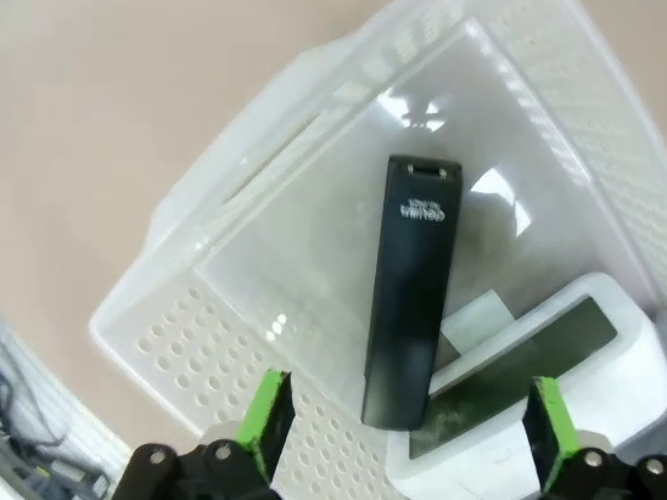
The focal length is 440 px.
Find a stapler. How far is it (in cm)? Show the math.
Pixel: (410, 288)
Opposite edges: (374, 290), (444, 298)
Size in the image = sqrt((444 - 374)^2 + (298 - 290)^2) = 70 px
Physical size: about 2.9 cm
Distance from the camera = focal length * physical size / size in the image = 440 * 2.9 / 70 = 18.2 cm
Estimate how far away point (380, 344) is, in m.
0.19
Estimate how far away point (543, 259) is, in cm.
21.3
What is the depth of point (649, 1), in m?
0.16
